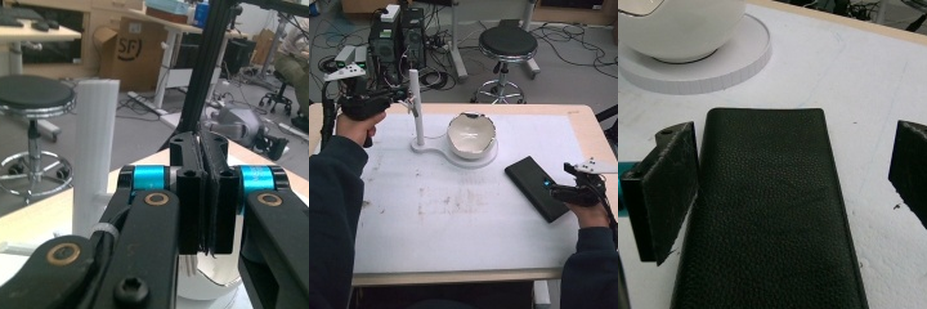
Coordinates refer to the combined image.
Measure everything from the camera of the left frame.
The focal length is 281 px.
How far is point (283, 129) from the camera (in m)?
2.981
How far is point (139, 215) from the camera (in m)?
0.067
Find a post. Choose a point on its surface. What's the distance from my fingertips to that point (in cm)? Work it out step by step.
Where the fingertips would meet: pixel (195, 173), depth ~ 11.4 cm
Post: pixel (94, 148), depth ~ 14.5 cm
Ahead = object depth - fingertip depth = 14.5 - 11.4 = 3.1 cm
Right of the fingertips ~ -4.9 cm
Down from the fingertips ~ -1.1 cm
Distance = sqrt(ahead**2 + right**2 + down**2) = sqrt(3.1**2 + (-4.9)**2 + (-1.1)**2) = 5.9 cm
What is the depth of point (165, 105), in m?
2.655
